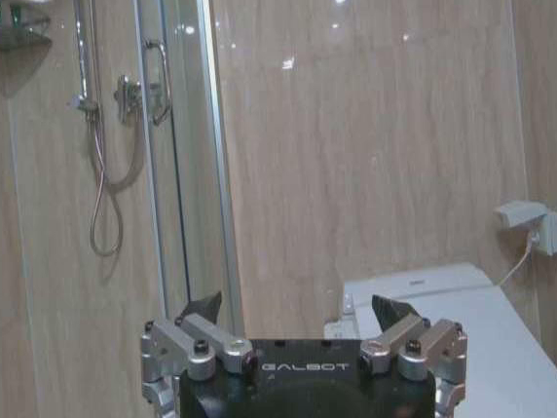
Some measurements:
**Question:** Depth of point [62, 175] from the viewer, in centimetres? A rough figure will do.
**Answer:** about 120 cm

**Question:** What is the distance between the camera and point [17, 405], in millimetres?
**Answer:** about 1141 mm

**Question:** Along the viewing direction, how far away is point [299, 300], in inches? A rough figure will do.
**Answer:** about 43 in

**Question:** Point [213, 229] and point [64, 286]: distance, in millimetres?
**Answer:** about 613 mm

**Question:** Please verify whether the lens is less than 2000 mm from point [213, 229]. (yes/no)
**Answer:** yes

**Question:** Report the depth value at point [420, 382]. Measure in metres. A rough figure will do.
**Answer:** about 0.12 m

